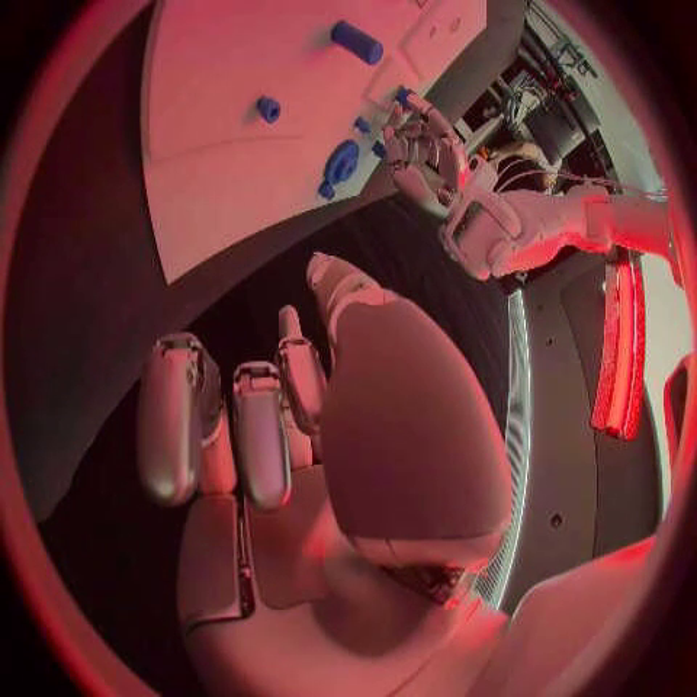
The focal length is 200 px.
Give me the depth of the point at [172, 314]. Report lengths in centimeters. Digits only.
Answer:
19.2
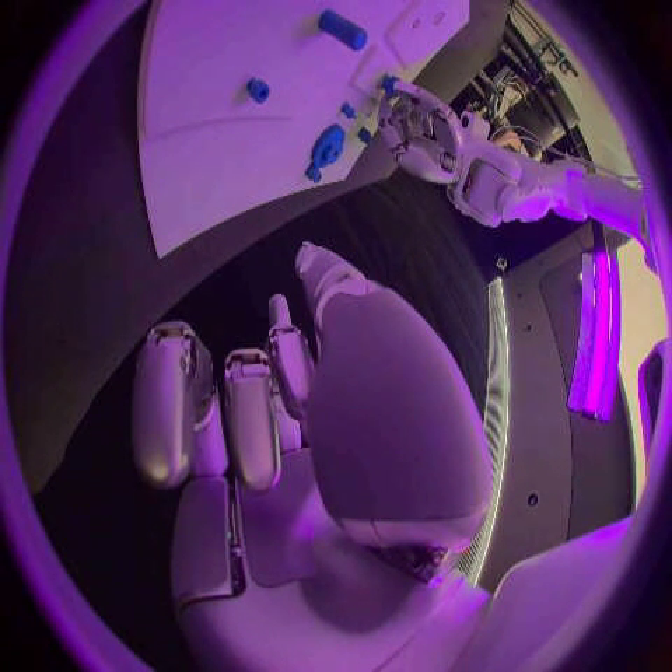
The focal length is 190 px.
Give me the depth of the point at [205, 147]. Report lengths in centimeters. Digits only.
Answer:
10.6
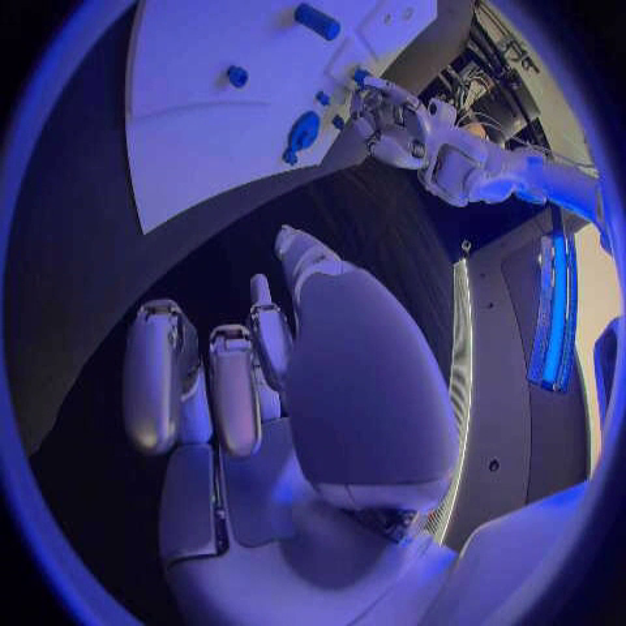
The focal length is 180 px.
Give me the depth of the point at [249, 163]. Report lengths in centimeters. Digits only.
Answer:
20.9
